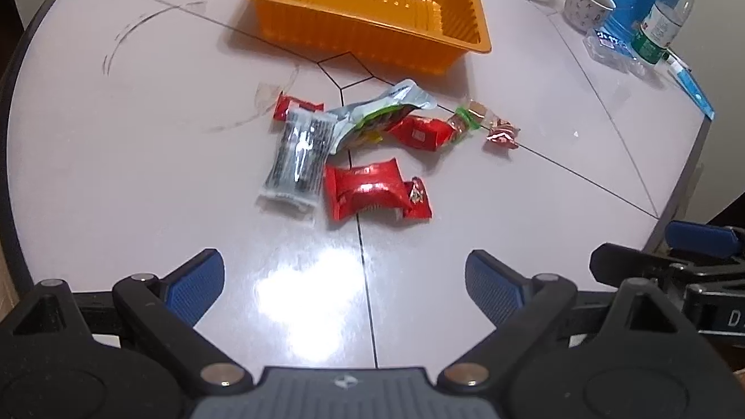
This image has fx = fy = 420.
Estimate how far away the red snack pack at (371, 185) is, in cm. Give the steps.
Real size: about 6.2 cm
Edges: (326, 193), (402, 180)
Size in the image = sqrt((402 - 326)^2 + (193 - 180)^2) = 77 px
Distance from the camera = focal length * real size / size in the image = 420 * 6.2 / 77 = 33.8 cm
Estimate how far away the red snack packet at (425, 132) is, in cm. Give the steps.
Real size: about 5.8 cm
Edges: (390, 127), (452, 137)
Size in the image = sqrt((452 - 390)^2 + (137 - 127)^2) = 63 px
Distance from the camera = focal length * real size / size in the image = 420 * 5.8 / 63 = 38.7 cm
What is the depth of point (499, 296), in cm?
10.8
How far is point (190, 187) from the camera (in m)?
0.331
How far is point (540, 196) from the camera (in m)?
0.393
